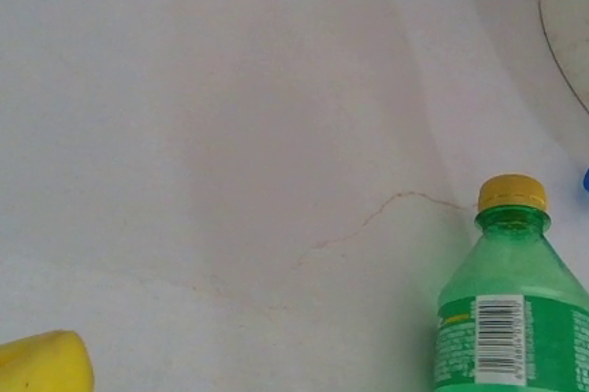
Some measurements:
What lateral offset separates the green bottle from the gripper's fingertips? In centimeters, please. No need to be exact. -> 5 cm to the right.
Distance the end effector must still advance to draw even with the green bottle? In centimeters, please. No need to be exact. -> Approx. 6 cm.
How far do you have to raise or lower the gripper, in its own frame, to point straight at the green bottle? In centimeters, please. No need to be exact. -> 6 cm down.
